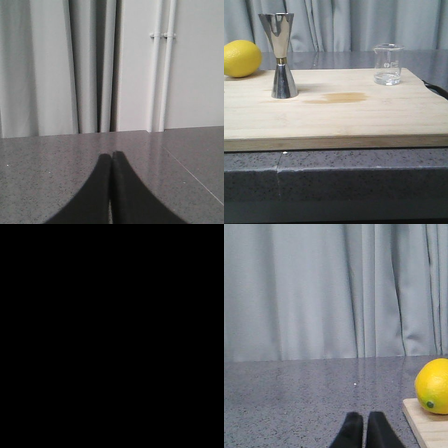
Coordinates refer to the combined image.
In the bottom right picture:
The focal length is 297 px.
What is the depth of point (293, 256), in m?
0.727
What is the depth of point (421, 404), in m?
0.378
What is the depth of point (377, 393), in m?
0.517
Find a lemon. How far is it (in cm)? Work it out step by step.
Location: (442, 386)
Edge pixels: (442, 358), (442, 414)
Span in the image = 414 - 358 = 56 px
True span ≈ 7.4 cm
Depth = focal length * true span / span in the image = 297 * 7.4 / 56 = 39.2 cm
